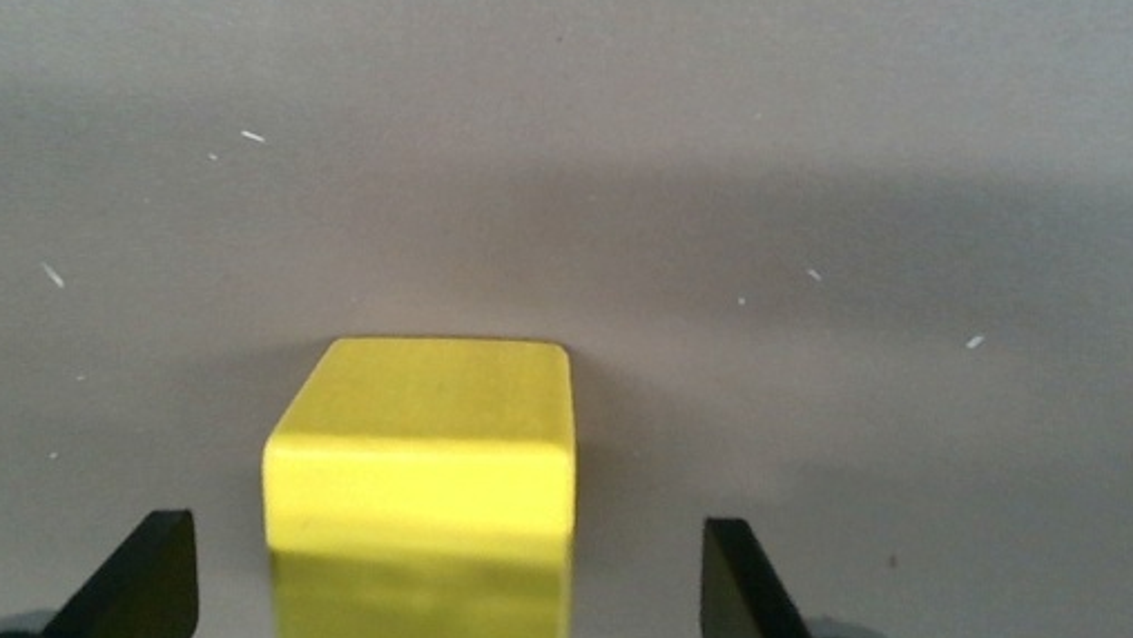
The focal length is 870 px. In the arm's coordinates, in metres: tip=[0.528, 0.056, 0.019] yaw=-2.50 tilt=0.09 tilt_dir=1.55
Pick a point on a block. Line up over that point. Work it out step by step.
Block: at (422, 523)
Where the gripper would land: (457, 538)
Offset right in the picture ~ -0.003 m
Offset up in the picture ~ 0.016 m
Picture right, in the arm's axes = (cos(yaw), sin(yaw)) = (cos(-2.50), sin(-2.50)) = (-0.801, -0.598)
Picture up, in the arm's axes = (-sin(yaw), cos(yaw)) = (0.598, -0.801)
Move = offset right * picture right + offset up * picture up = -0.003 * (-0.801, -0.598) + 0.016 * (0.598, -0.801) = (0.012, -0.011) m
New position = tip + move = (0.528, 0.056) + (0.012, -0.011) = (0.540, 0.045) m
Distance to move = sqrt(0.012**2 + (-0.011)**2) = 0.016 m
Lined up to begin with (within 0.02 m)? 0.016 < 0.02, so yes
